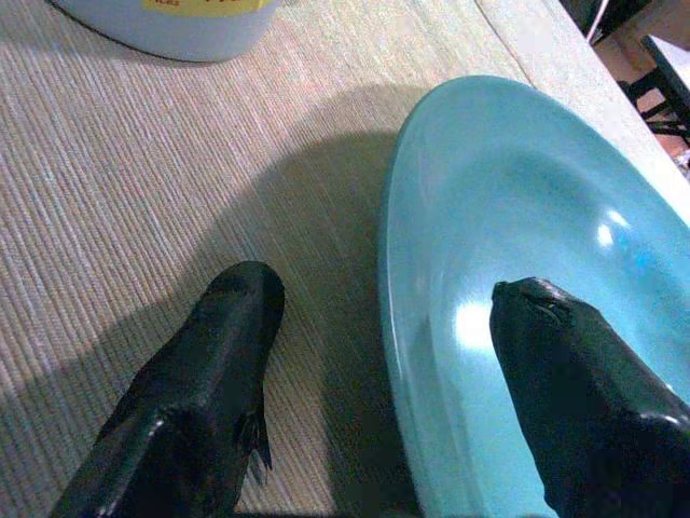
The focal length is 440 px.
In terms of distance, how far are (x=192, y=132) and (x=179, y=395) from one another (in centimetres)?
8.0

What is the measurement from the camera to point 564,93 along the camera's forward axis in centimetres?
32.1

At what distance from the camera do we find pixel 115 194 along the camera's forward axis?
99mm

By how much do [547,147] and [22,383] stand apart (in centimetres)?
18.0

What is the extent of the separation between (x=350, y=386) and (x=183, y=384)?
51 millimetres

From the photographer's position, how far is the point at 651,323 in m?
0.19

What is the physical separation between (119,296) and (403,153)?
0.239ft

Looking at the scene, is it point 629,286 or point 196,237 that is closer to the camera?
point 196,237

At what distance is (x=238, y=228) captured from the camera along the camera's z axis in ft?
0.37

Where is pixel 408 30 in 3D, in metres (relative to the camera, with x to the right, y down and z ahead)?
(0.029, -0.113, 0.214)

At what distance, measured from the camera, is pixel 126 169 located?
0.10 m

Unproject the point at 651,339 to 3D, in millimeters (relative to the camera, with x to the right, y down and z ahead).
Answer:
(129, 34, 186)

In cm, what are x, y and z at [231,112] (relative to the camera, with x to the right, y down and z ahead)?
(-3.5, -4.3, 12.8)

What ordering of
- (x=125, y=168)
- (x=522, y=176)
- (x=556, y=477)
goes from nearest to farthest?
(x=556, y=477), (x=125, y=168), (x=522, y=176)

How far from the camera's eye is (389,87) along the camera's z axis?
0.18 metres

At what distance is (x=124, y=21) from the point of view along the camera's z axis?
11.0cm

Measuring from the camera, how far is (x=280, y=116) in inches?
5.43

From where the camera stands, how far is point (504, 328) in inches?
3.68

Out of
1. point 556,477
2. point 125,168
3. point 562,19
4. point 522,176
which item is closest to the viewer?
point 556,477

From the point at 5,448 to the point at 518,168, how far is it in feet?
0.54

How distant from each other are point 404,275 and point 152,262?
0.06m

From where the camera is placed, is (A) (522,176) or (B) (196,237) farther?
(A) (522,176)
